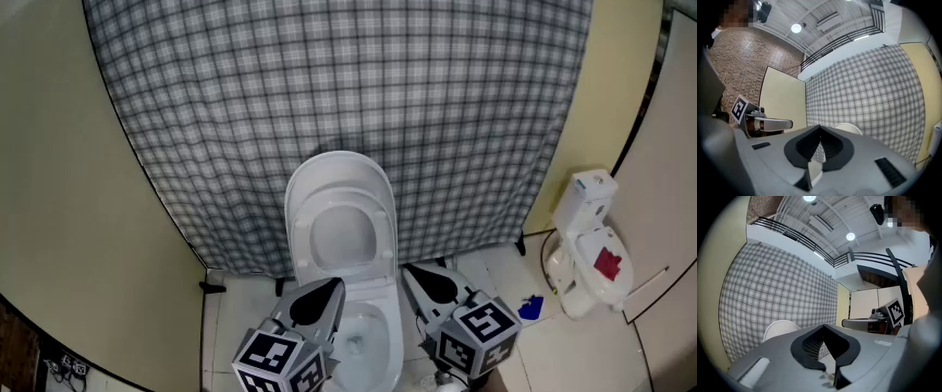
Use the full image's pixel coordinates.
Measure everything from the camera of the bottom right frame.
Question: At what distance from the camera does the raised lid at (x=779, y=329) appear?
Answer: 34.3 centimetres

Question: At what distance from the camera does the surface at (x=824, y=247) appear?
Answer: 274.0 centimetres

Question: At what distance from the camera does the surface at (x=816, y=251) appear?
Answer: 187.5 centimetres

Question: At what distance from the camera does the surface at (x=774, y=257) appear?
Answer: 52.3 centimetres

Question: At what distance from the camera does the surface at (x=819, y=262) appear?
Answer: 168.1 centimetres

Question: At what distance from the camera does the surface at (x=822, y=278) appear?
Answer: 99.2 centimetres

